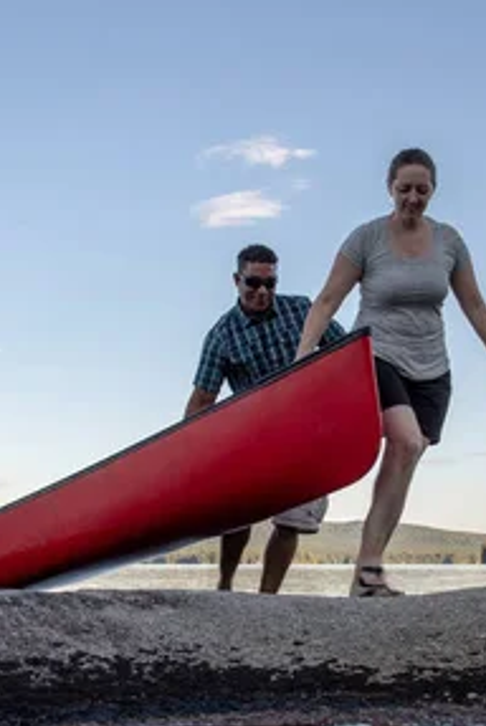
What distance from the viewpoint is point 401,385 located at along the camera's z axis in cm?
519

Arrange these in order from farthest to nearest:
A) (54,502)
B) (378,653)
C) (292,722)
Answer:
(54,502) > (378,653) > (292,722)

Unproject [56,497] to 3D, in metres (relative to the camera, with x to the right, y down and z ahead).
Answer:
(-0.93, 0.68, 5.53)

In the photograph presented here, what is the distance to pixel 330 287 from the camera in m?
5.40

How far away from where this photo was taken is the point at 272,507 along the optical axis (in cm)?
531

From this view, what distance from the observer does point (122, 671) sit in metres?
3.32

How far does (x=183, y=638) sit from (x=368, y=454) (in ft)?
5.18

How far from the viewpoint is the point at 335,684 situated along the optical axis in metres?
3.25

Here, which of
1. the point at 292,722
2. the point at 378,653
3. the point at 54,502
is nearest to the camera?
the point at 292,722

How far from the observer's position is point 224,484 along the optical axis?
517cm

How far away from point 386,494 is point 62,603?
6.05 ft

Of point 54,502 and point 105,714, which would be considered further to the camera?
point 54,502

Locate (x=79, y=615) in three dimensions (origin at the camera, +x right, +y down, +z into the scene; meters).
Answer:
(-0.56, 0.87, 3.75)

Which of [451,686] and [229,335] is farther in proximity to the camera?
[229,335]

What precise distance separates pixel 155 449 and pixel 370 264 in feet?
4.49

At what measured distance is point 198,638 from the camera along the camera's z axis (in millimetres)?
3664

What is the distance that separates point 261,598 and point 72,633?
0.96 m

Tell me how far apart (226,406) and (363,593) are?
1.08 meters

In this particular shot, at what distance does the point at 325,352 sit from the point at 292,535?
149cm

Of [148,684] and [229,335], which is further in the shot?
[229,335]

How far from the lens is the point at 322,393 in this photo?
4.86 metres

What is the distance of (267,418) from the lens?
5.04m

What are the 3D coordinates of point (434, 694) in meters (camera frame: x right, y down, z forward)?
(0.57, 0.99, 3.16)
